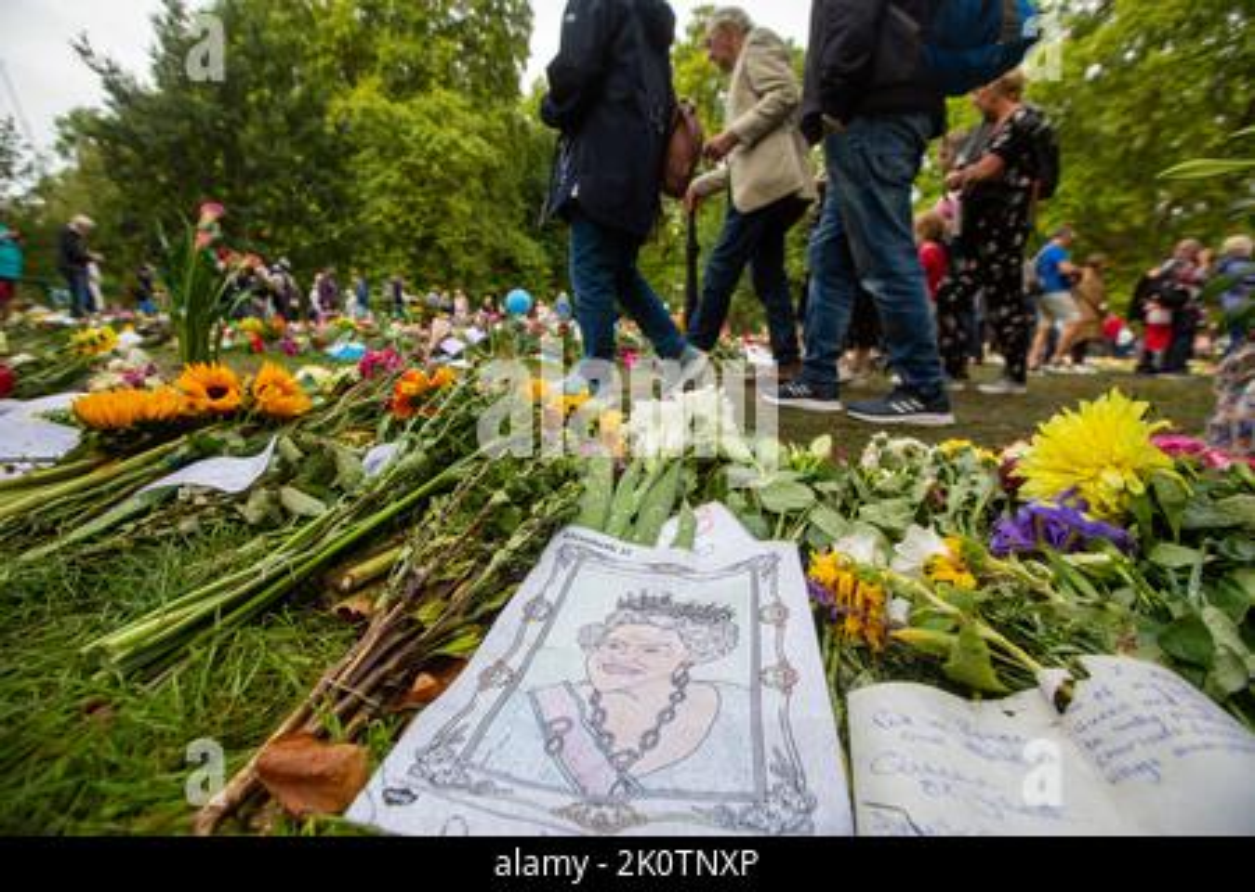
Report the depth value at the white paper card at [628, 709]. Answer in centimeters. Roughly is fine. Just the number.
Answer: 32
